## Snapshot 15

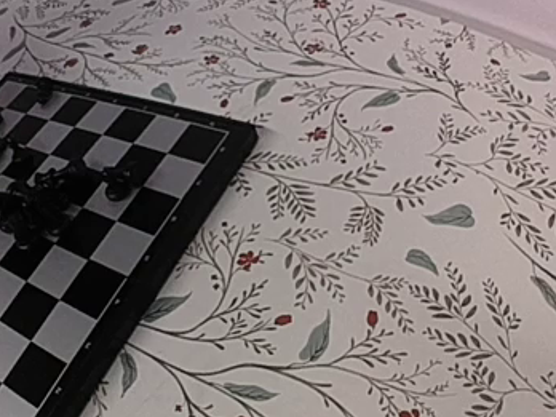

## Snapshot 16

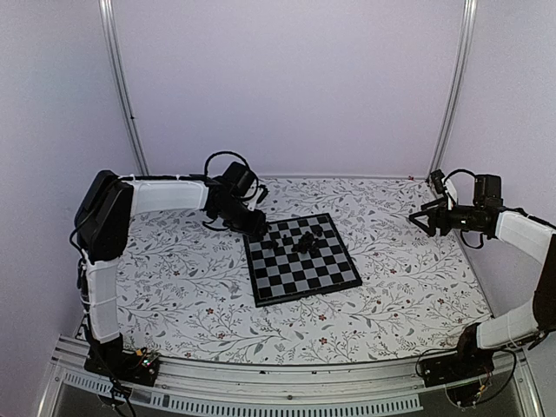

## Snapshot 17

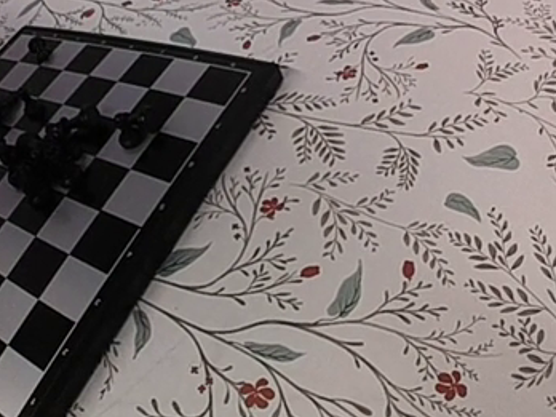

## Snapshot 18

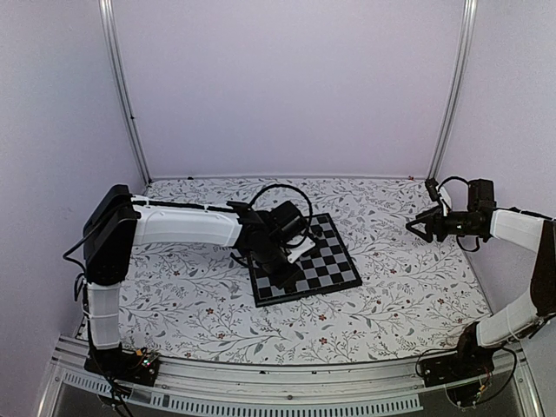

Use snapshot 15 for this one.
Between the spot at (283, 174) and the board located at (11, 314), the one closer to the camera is the board located at (11, 314).
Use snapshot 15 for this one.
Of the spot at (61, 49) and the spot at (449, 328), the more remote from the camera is the spot at (61, 49).
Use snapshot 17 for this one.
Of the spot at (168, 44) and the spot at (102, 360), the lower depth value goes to the spot at (102, 360).
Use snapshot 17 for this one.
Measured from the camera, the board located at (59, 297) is 280 mm away.
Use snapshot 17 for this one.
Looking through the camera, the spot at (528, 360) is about 230 mm away.
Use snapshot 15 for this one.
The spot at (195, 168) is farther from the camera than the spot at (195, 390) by 79 mm.
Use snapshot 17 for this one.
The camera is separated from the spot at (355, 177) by 307 mm.
